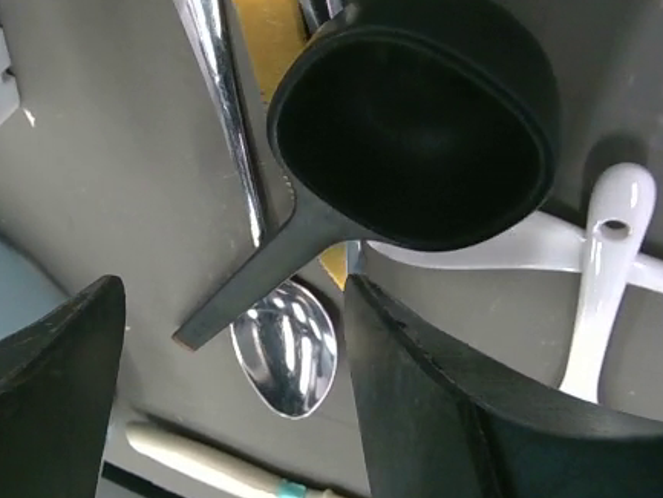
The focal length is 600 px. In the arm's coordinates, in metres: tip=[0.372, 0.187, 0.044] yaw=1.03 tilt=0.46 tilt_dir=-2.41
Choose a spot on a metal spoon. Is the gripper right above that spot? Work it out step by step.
Metal spoon: pixel (284, 337)
Spot straight below the gripper: (247, 262)
Error right in the image ≈ 0.008 m
Error up in the image ≈ -0.043 m
Image right, in the arm's axes = (cos(yaw), sin(yaw)) = (cos(1.03), sin(1.03)) = (0.515, 0.857)
Image up, in the arm's axes = (-sin(yaw), cos(yaw)) = (-0.857, 0.515)
Move = error right × image right + error up × image up = 0.008 × (0.515, 0.857) + (-0.043) × (-0.857, 0.515) = (0.041, -0.015) m
Target = tip + move = (0.372, 0.187) + (0.041, -0.015) = (0.413, 0.172) m
Length of the move = √(0.041² + (-0.015)²) = 0.044 m
Lined up (within 0.02 m)? 0.044 ≥ 0.02, so no
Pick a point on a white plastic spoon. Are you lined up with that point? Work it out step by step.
White plastic spoon: pixel (623, 198)
Spot straight below the gripper: (247, 262)
Error right in the image ≈ 0.071 m
Error up in the image ≈ 0.045 m
Image right, in the arm's axes = (cos(yaw), sin(yaw)) = (cos(1.03), sin(1.03)) = (0.515, 0.857)
Image up, in the arm's axes = (-sin(yaw), cos(yaw)) = (-0.857, 0.515)
Move = error right × image right + error up × image up = 0.071 × (0.515, 0.857) + 0.045 × (-0.857, 0.515) = (-0.002, 0.084) m
Target = tip + move = (0.372, 0.187) + (-0.002, 0.084) = (0.370, 0.271) m
Length of the move = √((-0.002)² + 0.084²) = 0.084 m
Lined up (within 0.02 m)? 0.084 ≥ 0.02, so no
